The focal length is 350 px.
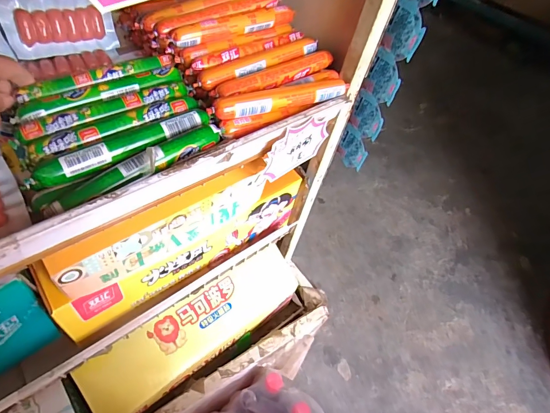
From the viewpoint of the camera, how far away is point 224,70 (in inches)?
14.32

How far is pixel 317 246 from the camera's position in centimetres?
108.9

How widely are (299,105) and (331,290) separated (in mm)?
733

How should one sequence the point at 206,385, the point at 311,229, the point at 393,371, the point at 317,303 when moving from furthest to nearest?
the point at 311,229 > the point at 393,371 > the point at 317,303 > the point at 206,385

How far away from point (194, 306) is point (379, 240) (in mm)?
751

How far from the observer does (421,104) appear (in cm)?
162.7

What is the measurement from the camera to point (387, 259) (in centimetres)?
109.9

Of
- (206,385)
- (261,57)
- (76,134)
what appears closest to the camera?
(76,134)

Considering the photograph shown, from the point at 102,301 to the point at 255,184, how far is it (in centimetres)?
22.4

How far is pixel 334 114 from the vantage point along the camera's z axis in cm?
40.7

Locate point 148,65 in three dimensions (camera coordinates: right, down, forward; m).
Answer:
(-0.136, -0.152, 0.372)

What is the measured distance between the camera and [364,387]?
870 millimetres

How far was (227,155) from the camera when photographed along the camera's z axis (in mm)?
315

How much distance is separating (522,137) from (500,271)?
0.77 m

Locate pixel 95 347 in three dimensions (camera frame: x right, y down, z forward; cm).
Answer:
(-21.7, 17.0, 41.3)

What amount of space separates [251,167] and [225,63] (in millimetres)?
114

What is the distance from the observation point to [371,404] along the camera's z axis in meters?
0.85

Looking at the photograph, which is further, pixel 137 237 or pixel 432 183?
pixel 432 183

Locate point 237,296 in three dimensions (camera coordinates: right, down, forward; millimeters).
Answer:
(-62, 149, 581)

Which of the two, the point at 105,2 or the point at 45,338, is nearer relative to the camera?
the point at 105,2

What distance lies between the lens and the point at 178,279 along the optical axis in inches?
18.60

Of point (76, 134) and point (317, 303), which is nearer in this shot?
point (76, 134)

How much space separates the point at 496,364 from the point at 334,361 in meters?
0.44
